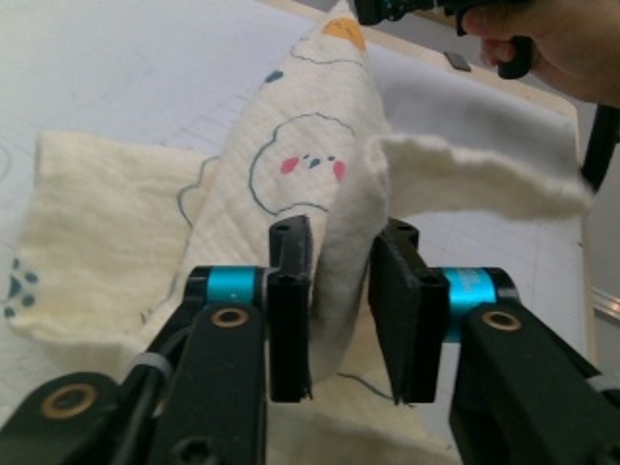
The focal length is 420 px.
In camera coordinates, the spot at (144, 126) has a depth of 0.25m.
A string stretched from the spot at (86, 123) to the spot at (212, 123) would measure 0.07m.
Between the spot at (465, 221) and the spot at (254, 417), the object deeper in the scene is the spot at (465, 221).
From the viewpoint of this photo, the spot at (208, 334) is 0.07m away.
The camera is separated from the spot at (86, 123) by 0.24m.
Between the spot at (465, 221) and the spot at (208, 334), the distance is 0.21m.
Relative to the camera, the spot at (212, 123) sits at a depth of 0.27m.
By my estimate, the spot at (35, 260) is 0.16m from the camera.
